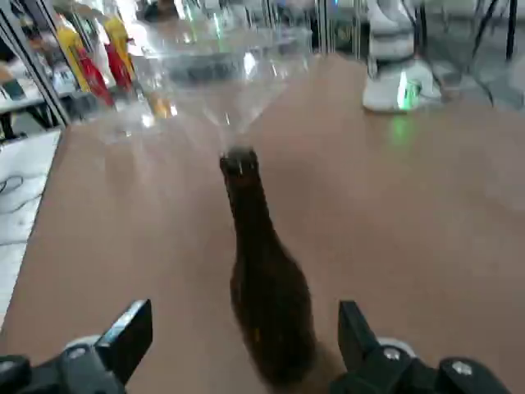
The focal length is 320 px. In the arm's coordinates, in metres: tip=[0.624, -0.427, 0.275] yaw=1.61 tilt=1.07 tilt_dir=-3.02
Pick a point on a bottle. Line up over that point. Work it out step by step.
Bottle: pixel (267, 287)
Going straight down, the gripper lands: below the image
Gap right in the image ≈ -0.008 m
Gap up in the image ≈ 0.092 m
Image right, in the arm's axes = (cos(yaw), sin(yaw)) = (cos(1.61), sin(1.61)) = (-0.039, 0.999)
Image up, in the arm's axes = (-sin(yaw), cos(yaw)) = (-0.999, -0.039)
Move = gap right × image right + gap up × image up = -0.008 × (-0.039, 0.999) + 0.092 × (-0.999, -0.039) = (-0.092, -0.012) m
Goal = tip + move = (0.624, -0.427) + (-0.092, -0.012) = (0.532, -0.439) m
Length of the move = √((-0.092)² + (-0.012)²) = 0.093 m
Lined up already (within 0.02 m)? 0.093 ≥ 0.02, so no
